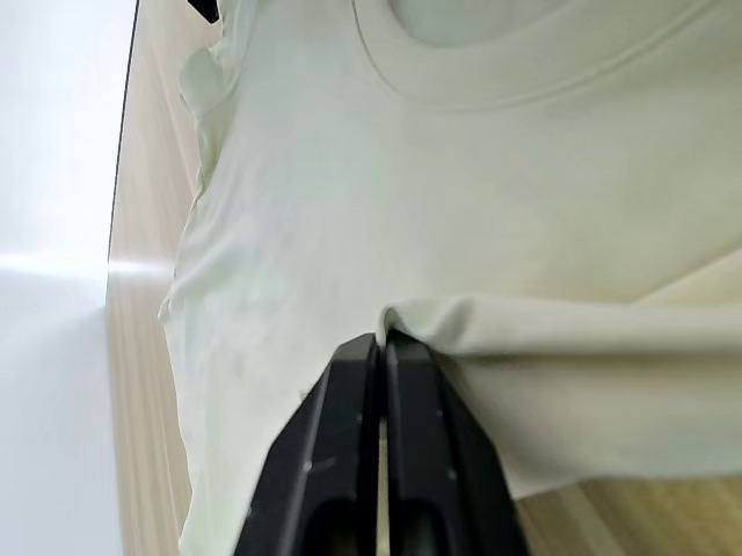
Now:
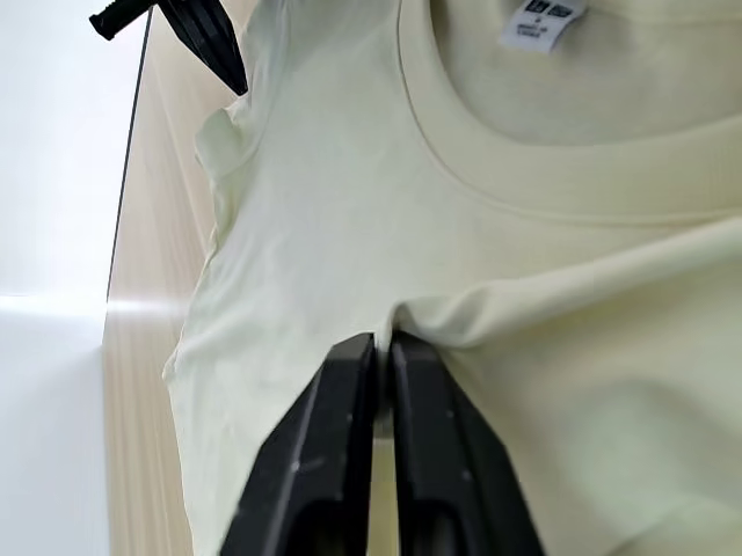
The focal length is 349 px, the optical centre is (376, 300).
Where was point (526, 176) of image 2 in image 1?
[441, 83]
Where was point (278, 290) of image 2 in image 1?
[253, 216]
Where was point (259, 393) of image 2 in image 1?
[238, 312]
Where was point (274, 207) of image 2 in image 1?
[250, 141]
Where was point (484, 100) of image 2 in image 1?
[415, 20]
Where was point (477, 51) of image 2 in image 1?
out of view
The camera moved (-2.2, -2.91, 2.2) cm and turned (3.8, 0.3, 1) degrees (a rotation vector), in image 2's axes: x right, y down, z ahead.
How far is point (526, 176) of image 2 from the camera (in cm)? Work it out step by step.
Same point in image 1: (441, 83)
Lens distortion: small
Corrected for the turn = (441, 83) rotated by (-3.8, -0.3, -1) degrees = (433, 113)
Parallax in x = 433 − 526 = -93 px
Pixels from centre = 433 − 376 = 57 px
Depth = (focal length × move right − pixels from centre × move ahead) ÷ parallax = (349 × (-2.2) − 57 × 2.2) ÷ (-93) = (-767.8 − 125.4) ÷ (-93) = -893.2 ÷ (-93) = 9.6 cm
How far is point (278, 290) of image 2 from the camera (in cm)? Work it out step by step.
Same point in image 1: (253, 216)
Lens distortion: small
Corrected for the turn = (253, 216) rotated by (-3.8, -0.3, -1) degrees = (251, 242)
Parallax in y = 242 − 290 = -48 px
Pixels from centre = 242 − 300 = -58 px
Depth = (focal length × move down − pixels from centre × move ahead) ÷ parallax = (349 × (-2.91) − (-58) × 2.2) ÷ (-48) = (-1015.59 − (-127.6)) ÷ (-48) = -887.99 ÷ (-48) = 18.5 cm
